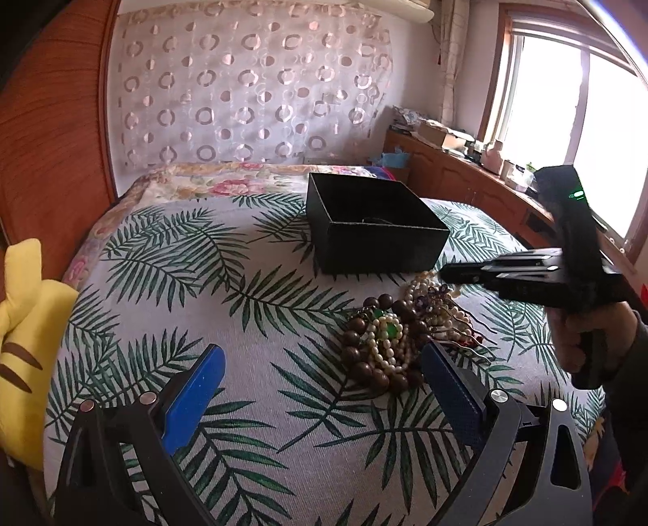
Operator: depth from camera for the point at column 348, row 388
Give it in cm. Use a full sentence.
Robot: The depth at the point at column 348, row 388 is 15.2 centimeters.
Operator: depth from camera for the point at column 496, row 288
Give it in cm. Use a full sentence.
Robot: The depth at the point at column 496, row 288 is 15.0 centimeters.
Operator: depth from camera for the point at column 256, row 423
Give it in cm. Use a full sentence.
Robot: The depth at the point at column 256, row 423 is 12.6 centimeters.
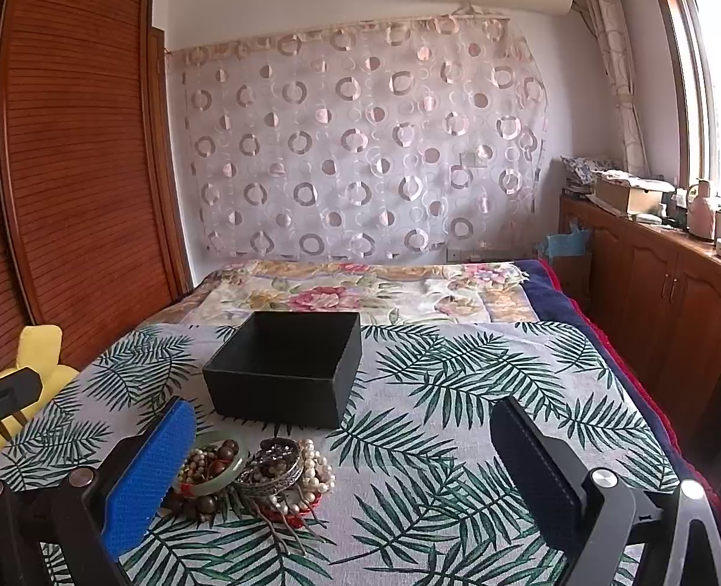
Operator: depth from camera for the point at column 41, row 271
Give it in cm. Use a full sentence.
Robot: The depth at the point at column 41, row 271 is 70.5 centimeters.
Operator: depth from camera for the point at column 445, row 202
Give it in cm. Use a full sentence.
Robot: The depth at the point at column 445, row 202 is 209.3 centimeters.
Operator: depth from camera for the point at column 281, row 125
Give it in cm. Use a full sentence.
Robot: The depth at the point at column 281, row 125 is 199.3 centimeters.
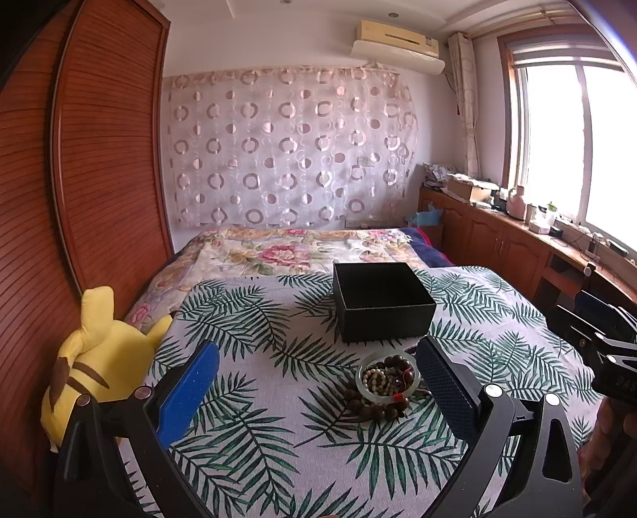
Operator: depth from camera for the point at column 198, row 228
Give it in cm. Use a full sentence.
Robot: The depth at the point at column 198, row 228 is 207.5 centimeters.
Operator: depth from camera for the point at column 338, row 172
Give it in cm. Use a full sentence.
Robot: The depth at the point at column 338, row 172 is 203.8 centimeters.
Operator: depth from camera for the point at column 297, row 287
Give it in cm. Use a full sentence.
Robot: The depth at the point at column 297, row 287 is 44.0 centimeters.
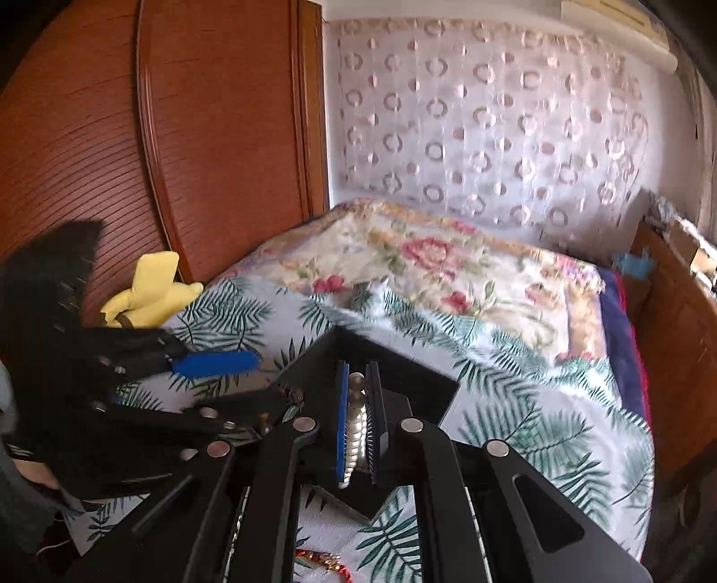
Operator: depth from camera for the point at column 407, row 257
Give it in cm. Use a full sentence.
Robot: The depth at the point at column 407, row 257 is 100.5 centimeters.
Operator: depth from camera for the point at column 493, row 176
Give it in cm. Use a full sentence.
Robot: The depth at the point at column 493, row 176 is 155.6 centimeters.
Operator: depth from camera for the point at column 178, row 322
Give it in cm. Use a full sentence.
Robot: The depth at the point at column 178, row 322 is 34.9 centimeters.
